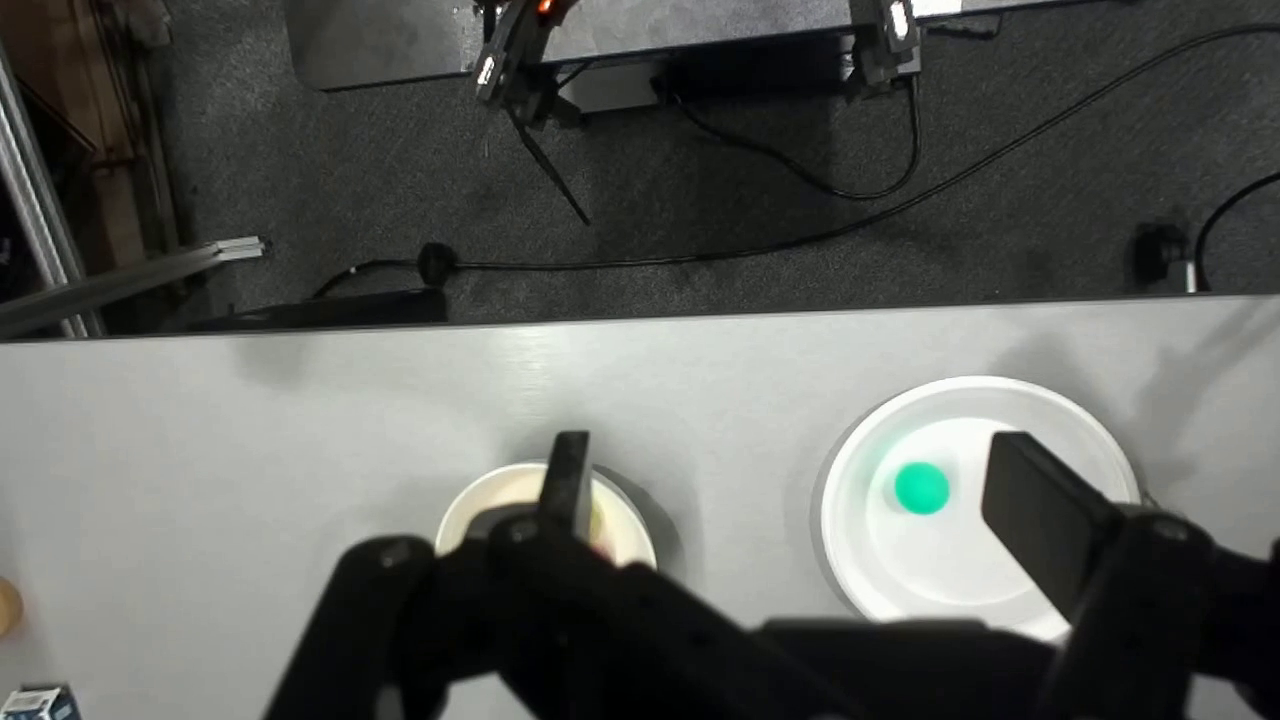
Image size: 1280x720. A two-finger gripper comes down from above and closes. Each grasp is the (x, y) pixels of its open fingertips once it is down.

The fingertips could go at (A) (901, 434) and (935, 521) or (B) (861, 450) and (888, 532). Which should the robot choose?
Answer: A

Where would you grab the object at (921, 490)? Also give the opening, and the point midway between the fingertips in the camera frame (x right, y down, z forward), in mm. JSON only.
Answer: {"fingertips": [[881, 495], [951, 464]], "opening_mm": 57, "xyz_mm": [211, 91, 567]}

